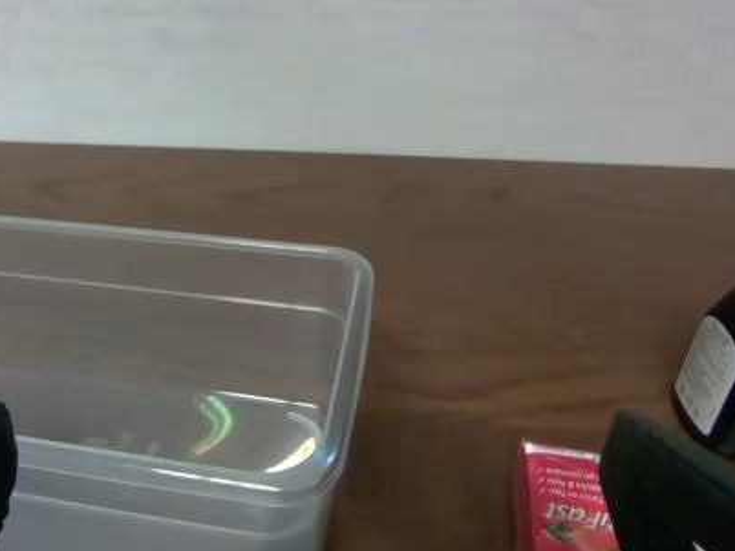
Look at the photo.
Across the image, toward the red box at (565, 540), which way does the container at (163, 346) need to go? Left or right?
right

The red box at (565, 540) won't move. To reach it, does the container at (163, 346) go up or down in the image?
down

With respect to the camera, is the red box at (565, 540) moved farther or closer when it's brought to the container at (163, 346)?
farther

